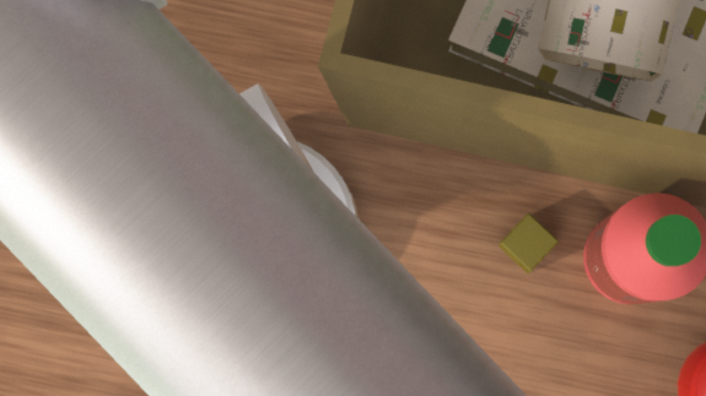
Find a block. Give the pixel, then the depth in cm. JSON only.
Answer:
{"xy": [528, 243], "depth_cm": 69.1}

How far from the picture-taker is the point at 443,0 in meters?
0.748

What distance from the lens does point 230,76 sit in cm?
76.0

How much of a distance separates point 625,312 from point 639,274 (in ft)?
0.397

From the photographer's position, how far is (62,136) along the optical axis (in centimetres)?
26.1

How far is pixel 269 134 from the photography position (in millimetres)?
292

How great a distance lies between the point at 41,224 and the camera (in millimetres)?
266

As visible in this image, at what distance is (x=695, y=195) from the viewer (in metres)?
0.675

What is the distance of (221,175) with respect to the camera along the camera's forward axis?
26.7 cm

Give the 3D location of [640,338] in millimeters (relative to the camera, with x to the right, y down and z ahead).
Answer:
(208, 103, 703)

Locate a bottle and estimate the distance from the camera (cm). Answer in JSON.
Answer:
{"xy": [648, 250], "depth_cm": 57.2}

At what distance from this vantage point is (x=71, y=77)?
0.262 m

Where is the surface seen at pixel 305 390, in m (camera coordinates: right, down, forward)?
(-0.012, 0.050, 0.259)
